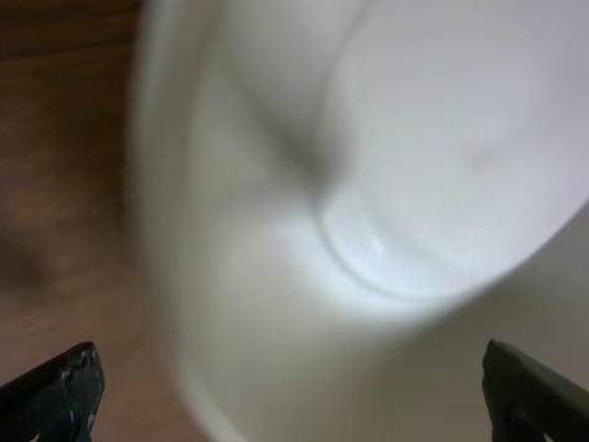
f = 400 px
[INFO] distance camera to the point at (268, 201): 0.114 metres
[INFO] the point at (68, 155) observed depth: 0.092 metres
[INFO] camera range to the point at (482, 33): 0.114 metres
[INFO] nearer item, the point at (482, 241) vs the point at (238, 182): The point at (238, 182)
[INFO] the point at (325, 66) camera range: 0.103 metres
